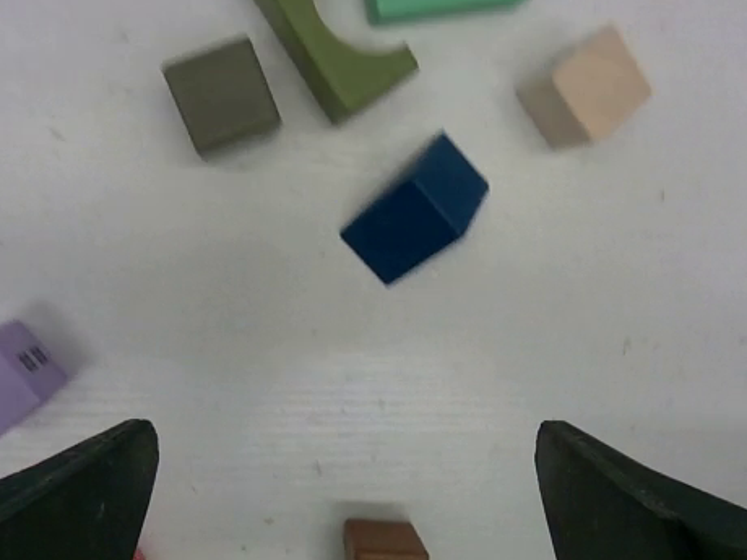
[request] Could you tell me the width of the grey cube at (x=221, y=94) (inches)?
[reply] 1.2in
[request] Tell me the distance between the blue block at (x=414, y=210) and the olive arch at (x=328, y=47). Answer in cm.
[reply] 5.9cm
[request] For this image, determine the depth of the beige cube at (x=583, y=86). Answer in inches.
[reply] 8.7in
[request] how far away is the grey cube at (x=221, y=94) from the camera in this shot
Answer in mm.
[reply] 199mm
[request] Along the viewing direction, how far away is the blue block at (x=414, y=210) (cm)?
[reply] 22.3cm
